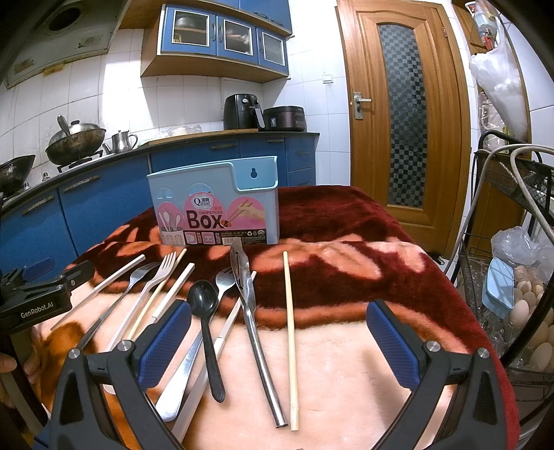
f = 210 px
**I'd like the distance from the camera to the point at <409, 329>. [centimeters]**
7.3 centimeters

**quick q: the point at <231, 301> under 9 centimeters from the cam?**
No

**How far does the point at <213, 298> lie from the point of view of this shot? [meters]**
0.171 meters

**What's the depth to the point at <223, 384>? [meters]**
0.107 meters

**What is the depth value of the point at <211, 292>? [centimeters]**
17.6 centimeters

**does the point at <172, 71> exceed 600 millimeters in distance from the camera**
Yes

